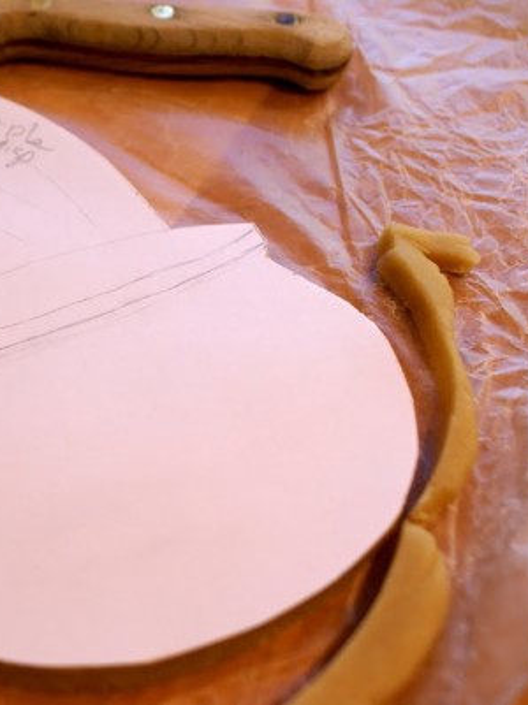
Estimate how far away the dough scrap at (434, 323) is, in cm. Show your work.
Endpoints: (428, 230), (426, 527)
Actual size ≈ 7.1 cm
Size in the image = √((428 − 426)² + (527 − 230)²) = 297 px
Focal length ≈ 1830 px
Depth = focal length × actual size / size in the image = 1830 × 7.1 / 297 = 43.7 cm
